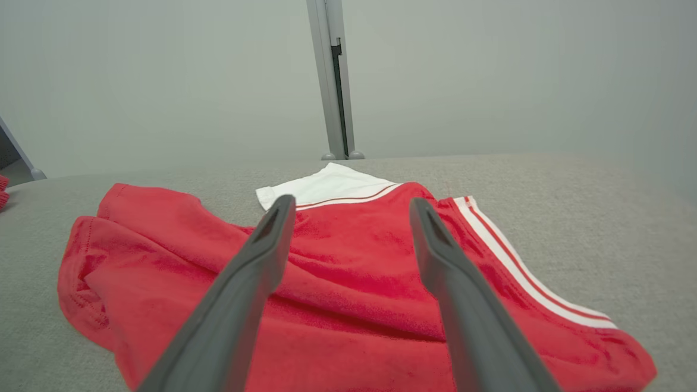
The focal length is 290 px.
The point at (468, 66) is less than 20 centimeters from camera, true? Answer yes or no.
No
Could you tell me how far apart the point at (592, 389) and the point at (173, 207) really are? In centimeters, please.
It's about 35.2 centimeters.
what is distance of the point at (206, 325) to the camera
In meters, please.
The camera is 0.060 meters from the point at (206, 325).
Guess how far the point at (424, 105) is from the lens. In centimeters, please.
Roughly 63.7 centimeters from the viewpoint.
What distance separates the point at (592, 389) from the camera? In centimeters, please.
The depth is 14.0 centimeters.
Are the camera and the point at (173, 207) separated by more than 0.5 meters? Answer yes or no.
No
